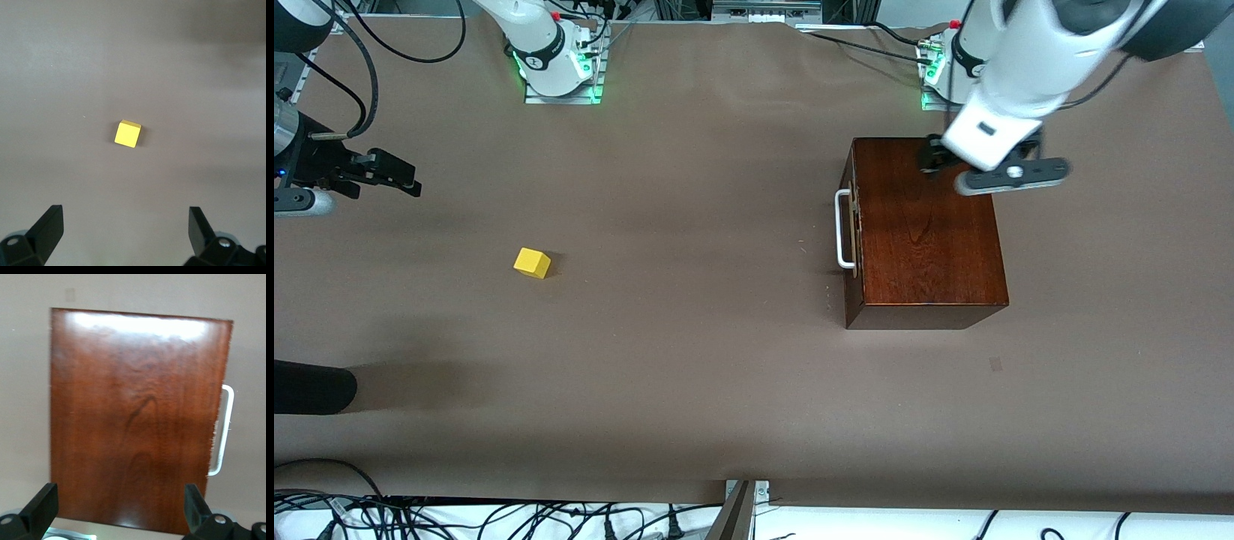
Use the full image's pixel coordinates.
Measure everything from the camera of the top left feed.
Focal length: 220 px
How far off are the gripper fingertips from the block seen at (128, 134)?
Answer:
~34.0 centimeters
